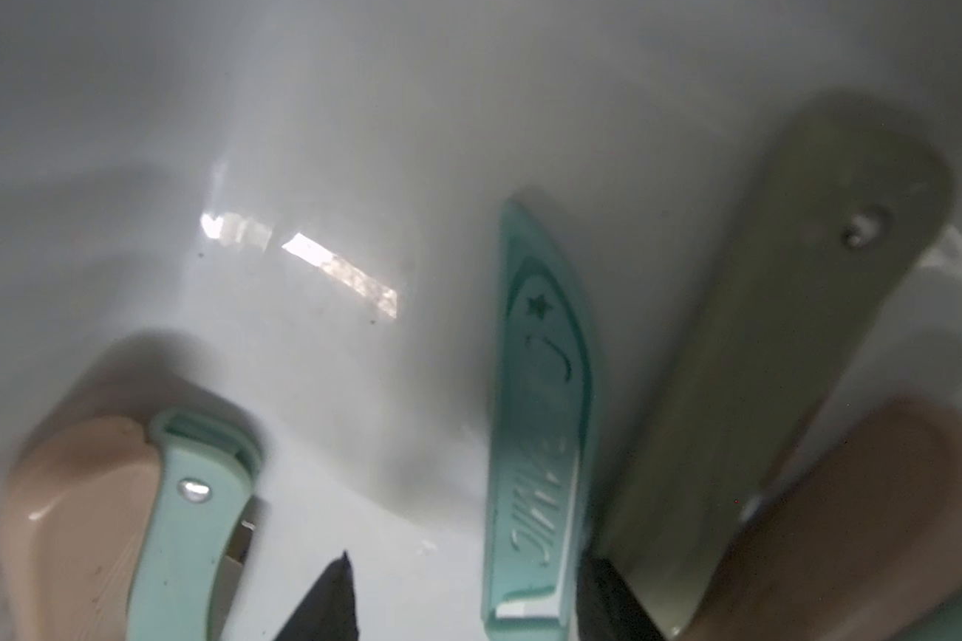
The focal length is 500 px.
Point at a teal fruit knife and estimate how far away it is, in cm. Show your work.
Pixel: (548, 374)
Edge pixels: (489, 479), (589, 483)
Size in the image = √((589 − 489)² + (483 − 479)²) = 100 px
Actual size ≈ 1.7 cm
Distance = focal length × actual size / size in the image = 500 × 1.7 / 100 = 8.5 cm
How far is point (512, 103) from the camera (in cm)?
6.7
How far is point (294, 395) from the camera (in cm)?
9.3
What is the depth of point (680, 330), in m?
0.077
